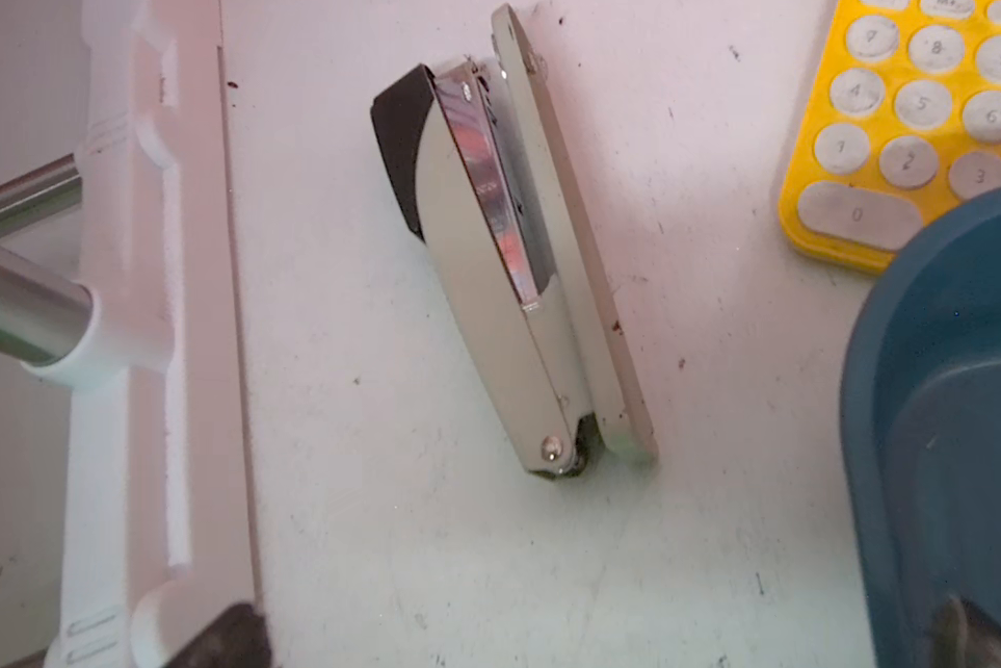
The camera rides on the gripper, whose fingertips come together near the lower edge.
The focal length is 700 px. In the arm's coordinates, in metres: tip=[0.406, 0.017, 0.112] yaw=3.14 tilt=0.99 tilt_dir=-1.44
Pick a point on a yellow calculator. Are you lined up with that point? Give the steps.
Yellow calculator: pixel (977, 53)
Spot straight below the gripper: (672, 656)
Gap right in the picture ≈ 0.105 m
Gap up in the picture ≈ 0.154 m
Picture right, in the arm's axes = (cos(yaw), sin(yaw)) = (cos(3.14), sin(3.14)) = (-1.000, 0.002)
Picture up, in the arm's axes = (-sin(yaw), cos(yaw)) = (-0.002, -1.000)
Move = gap right × picture right + gap up × picture up = 0.105 × (-1.000, 0.002) + 0.154 × (-0.002, -1.000) = (-0.105, -0.154) m
Target = tip + move = (0.406, 0.017) + (-0.105, -0.154) = (0.301, -0.137) m
Distance to move = √((-0.105)² + (-0.154)²) = 0.186 m
Lined up (within 0.02 m)? 0.186 ≥ 0.02, so no
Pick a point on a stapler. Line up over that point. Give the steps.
Stapler: pixel (472, 145)
Spot straight below the gripper: (672, 656)
Gap right in the picture ≈ -0.057 m
Gap up in the picture ≈ 0.138 m
Picture right, in the arm's axes = (cos(yaw), sin(yaw)) = (cos(3.14), sin(3.14)) = (-1.000, 0.002)
Picture up, in the arm's axes = (-sin(yaw), cos(yaw)) = (-0.002, -1.000)
Move = gap right × picture right + gap up × picture up = -0.057 × (-1.000, 0.002) + 0.138 × (-0.002, -1.000) = (0.057, -0.138) m
Target = tip + move = (0.406, 0.017) + (0.057, -0.138) = (0.463, -0.121) m
Distance to move = √(0.057² + (-0.138)²) = 0.149 m
Lined up already (within 0.02 m)? 0.149 ≥ 0.02, so no
